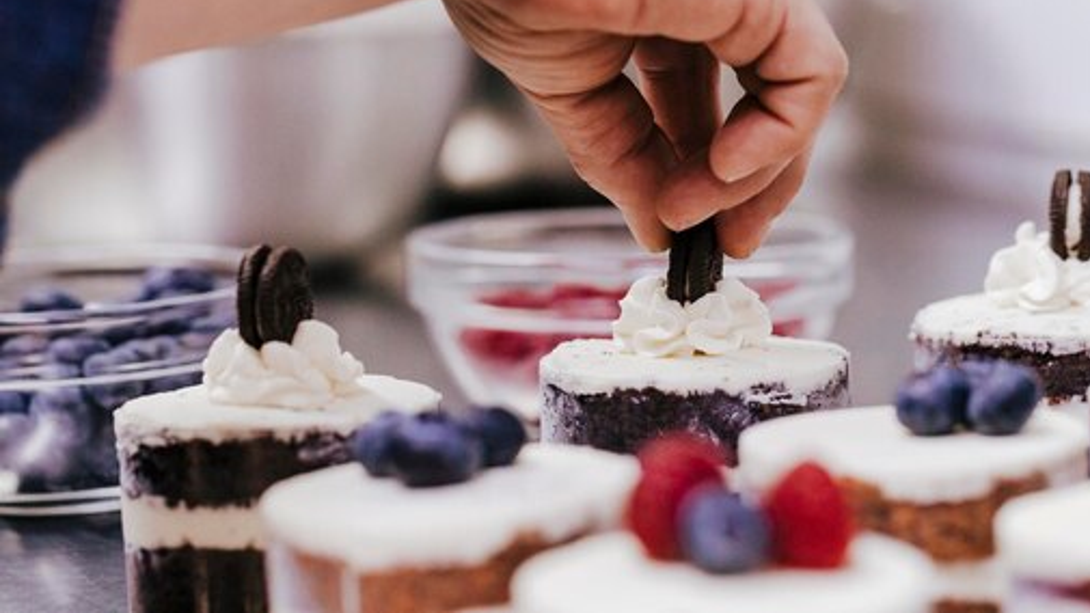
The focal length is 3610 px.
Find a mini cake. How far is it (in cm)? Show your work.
Pixel: (685, 363)
Endpoints: (540, 387), (842, 348)
Size in pixels = √((842 - 540)² + (387 - 348)²) = 305 px
True size ≈ 6.9 cm
Depth = focal length × true size / size in pixels = 3610 × 6.9 / 305 = 81.7 cm
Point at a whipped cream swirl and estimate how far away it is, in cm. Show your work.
Pixel: (281, 370)
Endpoints: (203, 372), (363, 368)
Size in pixels = √((363 - 203)² + (372 - 368)²) = 160 px
True size ≈ 3.4 cm
Depth = focal length × true size / size in pixels = 3610 × 3.4 / 160 = 76.7 cm
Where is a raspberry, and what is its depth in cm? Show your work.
Pixel: (670, 488)
Endpoints: (644, 547), (693, 437)
Size in pixels = √((693 - 644)² + (547 - 437)²) = 120 px
True size ≈ 2.2 cm
Depth = focal length × true size / size in pixels = 3610 × 2.2 / 120 = 66.2 cm
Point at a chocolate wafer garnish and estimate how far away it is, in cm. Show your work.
Pixel: (273, 294)
Endpoints: (262, 346), (279, 249)
Size in pixels = √((279 - 262)² + (346 - 249)²) = 98 px
True size ≈ 2.1 cm
Depth = focal length × true size / size in pixels = 3610 × 2.1 / 98 = 77.4 cm
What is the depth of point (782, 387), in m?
0.809
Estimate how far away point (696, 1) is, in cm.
77.4
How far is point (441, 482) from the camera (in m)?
0.703
